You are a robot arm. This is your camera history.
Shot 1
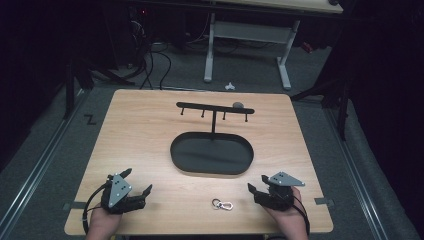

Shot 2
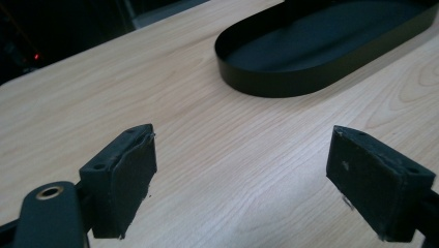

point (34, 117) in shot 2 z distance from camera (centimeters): 29
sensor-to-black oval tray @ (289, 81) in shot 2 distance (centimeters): 21
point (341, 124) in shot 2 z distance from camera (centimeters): 18
